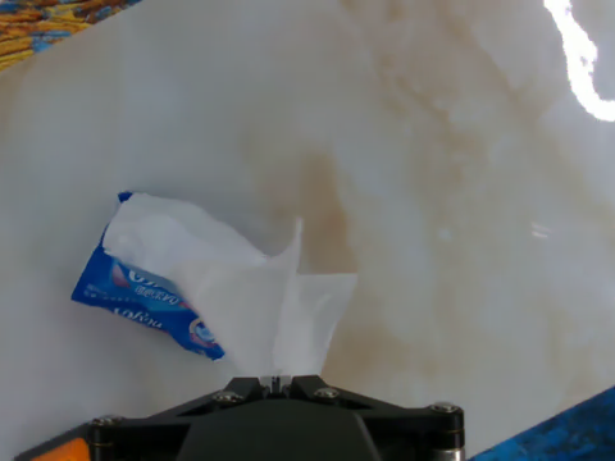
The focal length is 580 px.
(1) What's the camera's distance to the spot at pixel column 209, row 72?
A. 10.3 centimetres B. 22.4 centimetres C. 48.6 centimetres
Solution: C. 48.6 centimetres
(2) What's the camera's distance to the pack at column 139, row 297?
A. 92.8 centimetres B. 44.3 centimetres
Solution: B. 44.3 centimetres
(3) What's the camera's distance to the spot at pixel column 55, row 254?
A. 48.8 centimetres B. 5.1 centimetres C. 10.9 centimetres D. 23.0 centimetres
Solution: A. 48.8 centimetres
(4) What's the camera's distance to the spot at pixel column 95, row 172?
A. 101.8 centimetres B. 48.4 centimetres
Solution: B. 48.4 centimetres
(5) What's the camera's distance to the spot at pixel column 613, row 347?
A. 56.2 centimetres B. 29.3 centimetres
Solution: A. 56.2 centimetres
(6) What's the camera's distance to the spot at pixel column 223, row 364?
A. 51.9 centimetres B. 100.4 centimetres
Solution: A. 51.9 centimetres
